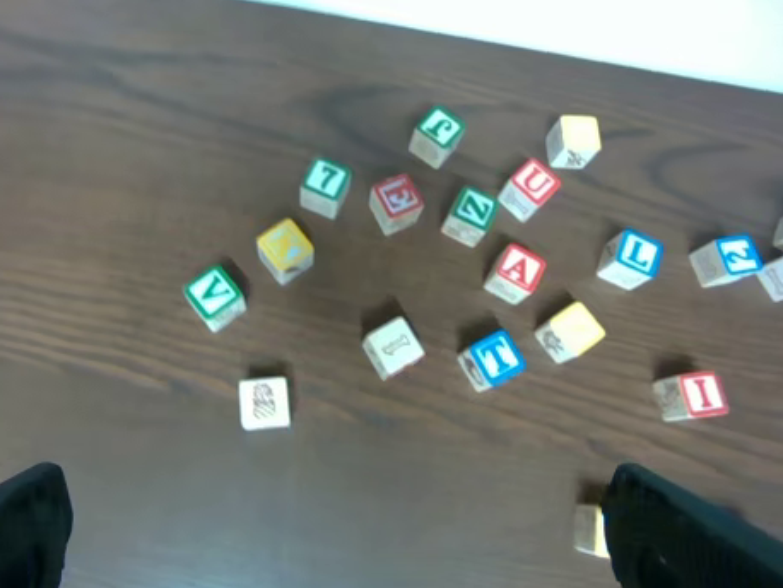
width of the red-lettered cube near (517,274): 0.033 m
the red-lettered cube near (517,274) range from camera: 0.399 m
